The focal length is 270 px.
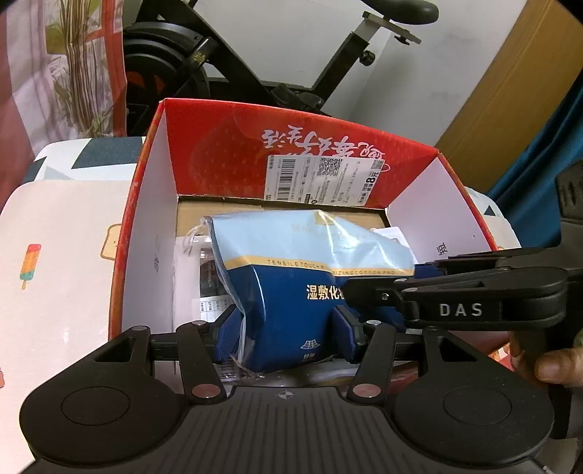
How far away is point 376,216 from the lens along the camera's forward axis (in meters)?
0.353

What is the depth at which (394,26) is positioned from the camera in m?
0.562

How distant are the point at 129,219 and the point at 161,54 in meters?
0.716

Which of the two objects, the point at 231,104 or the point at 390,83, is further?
the point at 390,83

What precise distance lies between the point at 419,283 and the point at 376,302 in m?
0.027

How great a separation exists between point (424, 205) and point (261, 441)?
12.51 inches

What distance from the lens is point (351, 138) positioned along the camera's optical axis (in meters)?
0.249

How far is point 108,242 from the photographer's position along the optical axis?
0.781 ft

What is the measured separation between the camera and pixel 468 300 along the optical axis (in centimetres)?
10.3

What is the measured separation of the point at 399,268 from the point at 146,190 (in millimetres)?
186

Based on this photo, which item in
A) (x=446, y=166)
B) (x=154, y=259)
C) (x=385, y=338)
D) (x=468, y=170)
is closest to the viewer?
(x=385, y=338)

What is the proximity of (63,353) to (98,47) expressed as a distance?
537mm

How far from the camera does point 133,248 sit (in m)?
0.124

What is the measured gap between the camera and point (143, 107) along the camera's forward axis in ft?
2.192

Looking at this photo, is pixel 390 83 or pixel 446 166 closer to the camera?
pixel 446 166

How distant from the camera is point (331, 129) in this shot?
23.7 centimetres

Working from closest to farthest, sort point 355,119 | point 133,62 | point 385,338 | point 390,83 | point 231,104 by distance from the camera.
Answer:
point 385,338 → point 231,104 → point 133,62 → point 390,83 → point 355,119

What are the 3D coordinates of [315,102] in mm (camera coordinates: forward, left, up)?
(608, -70, 356)

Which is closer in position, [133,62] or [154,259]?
[154,259]

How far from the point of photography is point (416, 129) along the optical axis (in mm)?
751

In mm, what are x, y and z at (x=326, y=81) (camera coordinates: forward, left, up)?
(728, -123, 509)

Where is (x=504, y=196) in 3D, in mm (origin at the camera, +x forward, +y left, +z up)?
(751, -797, 184)

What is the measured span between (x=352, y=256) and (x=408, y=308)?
5.8 cm
